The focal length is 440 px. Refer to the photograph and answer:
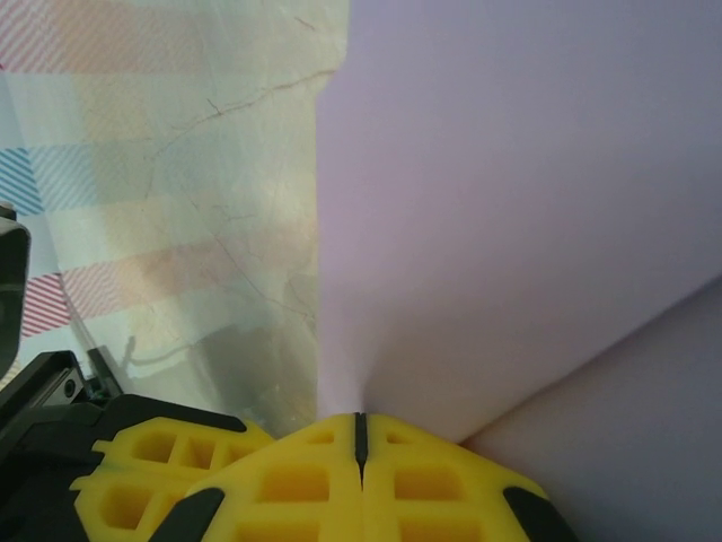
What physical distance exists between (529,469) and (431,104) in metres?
0.058

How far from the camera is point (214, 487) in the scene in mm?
64

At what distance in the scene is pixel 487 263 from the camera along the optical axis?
0.065 meters

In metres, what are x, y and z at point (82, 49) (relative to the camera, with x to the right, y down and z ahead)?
(-0.129, -0.106, 0.207)

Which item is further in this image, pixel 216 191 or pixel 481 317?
pixel 216 191

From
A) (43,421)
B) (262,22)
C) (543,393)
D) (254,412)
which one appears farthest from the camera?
(254,412)

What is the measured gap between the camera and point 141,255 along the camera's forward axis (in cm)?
22.4

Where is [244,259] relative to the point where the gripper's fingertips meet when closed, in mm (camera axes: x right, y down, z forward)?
(-34, -39, 37)

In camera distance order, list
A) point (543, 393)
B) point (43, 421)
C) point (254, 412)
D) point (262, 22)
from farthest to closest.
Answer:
point (254, 412) → point (43, 421) → point (262, 22) → point (543, 393)

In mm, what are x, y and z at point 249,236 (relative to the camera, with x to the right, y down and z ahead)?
(-29, -10, 123)

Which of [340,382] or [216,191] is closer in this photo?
[340,382]

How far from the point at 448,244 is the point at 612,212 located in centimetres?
2.5

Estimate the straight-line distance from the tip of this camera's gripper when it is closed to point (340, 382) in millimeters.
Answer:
17

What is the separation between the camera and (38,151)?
0.434 metres

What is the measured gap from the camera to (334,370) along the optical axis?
10.7 centimetres

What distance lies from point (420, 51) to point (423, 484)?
67mm

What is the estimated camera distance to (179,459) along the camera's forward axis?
0.116 m

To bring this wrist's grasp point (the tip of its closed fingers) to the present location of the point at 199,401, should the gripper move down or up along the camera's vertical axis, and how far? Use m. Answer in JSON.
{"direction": "down", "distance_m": 0.026}

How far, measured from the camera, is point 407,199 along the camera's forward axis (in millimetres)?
74

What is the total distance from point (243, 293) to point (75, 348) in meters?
0.576

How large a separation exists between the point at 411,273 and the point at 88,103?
228mm

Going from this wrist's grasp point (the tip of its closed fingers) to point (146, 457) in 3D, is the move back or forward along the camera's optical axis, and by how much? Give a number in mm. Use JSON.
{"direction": "forward", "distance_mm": 27}

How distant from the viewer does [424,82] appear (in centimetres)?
6.5

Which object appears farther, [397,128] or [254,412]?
[254,412]

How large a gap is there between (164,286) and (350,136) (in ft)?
0.507

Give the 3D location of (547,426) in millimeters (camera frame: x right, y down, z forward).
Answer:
(28, 22, 64)

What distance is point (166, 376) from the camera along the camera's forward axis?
0.826ft
